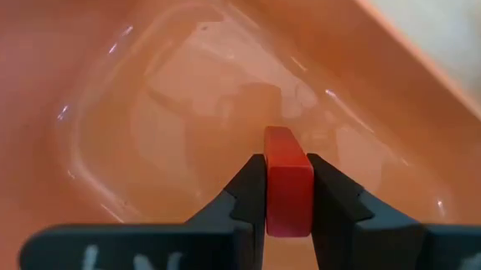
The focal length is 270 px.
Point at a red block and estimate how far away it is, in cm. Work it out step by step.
Pixel: (291, 177)
Edge pixels: (267, 182), (313, 181)
Span in the image = sqrt((313 - 267)**2 + (182 - 181)**2) = 46 px
True span ~ 1.4 cm
Depth = focal length * true span / span in the image = 270 * 1.4 / 46 = 8.2 cm
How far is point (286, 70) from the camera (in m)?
0.152
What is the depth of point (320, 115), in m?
0.154
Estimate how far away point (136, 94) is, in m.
0.152
